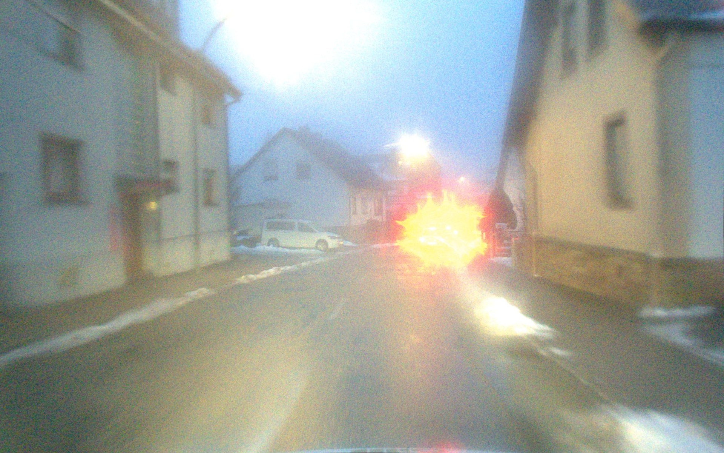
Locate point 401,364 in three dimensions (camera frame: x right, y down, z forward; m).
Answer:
(0.37, 1.52, 6.83)

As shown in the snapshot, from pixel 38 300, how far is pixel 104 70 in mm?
5340

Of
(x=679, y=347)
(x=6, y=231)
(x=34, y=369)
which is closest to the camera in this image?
(x=34, y=369)

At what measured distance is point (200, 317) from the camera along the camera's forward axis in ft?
33.4

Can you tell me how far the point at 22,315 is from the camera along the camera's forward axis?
390 inches

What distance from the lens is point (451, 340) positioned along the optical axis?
28.2 ft

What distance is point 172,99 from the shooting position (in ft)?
58.2

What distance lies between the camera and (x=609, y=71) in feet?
39.3

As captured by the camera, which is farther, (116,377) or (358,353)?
(358,353)

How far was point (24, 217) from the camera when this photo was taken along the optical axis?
33.1ft

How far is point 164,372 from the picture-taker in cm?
660

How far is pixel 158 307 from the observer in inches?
437

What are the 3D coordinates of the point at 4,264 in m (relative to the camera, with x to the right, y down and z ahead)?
(-5.68, 0.62, 9.51)

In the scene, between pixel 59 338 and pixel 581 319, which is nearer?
pixel 59 338

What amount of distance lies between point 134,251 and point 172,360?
9.22 m

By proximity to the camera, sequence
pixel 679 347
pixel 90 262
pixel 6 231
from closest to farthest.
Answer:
pixel 679 347 < pixel 6 231 < pixel 90 262

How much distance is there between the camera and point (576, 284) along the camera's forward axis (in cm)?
1422

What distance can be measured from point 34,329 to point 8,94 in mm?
3632

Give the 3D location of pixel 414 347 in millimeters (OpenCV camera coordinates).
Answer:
(608, 1553, 7981)

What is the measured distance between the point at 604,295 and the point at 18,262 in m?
10.8

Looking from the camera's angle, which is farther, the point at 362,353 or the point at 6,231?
the point at 6,231

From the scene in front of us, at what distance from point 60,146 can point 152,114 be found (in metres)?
4.47

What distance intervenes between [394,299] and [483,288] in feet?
6.24
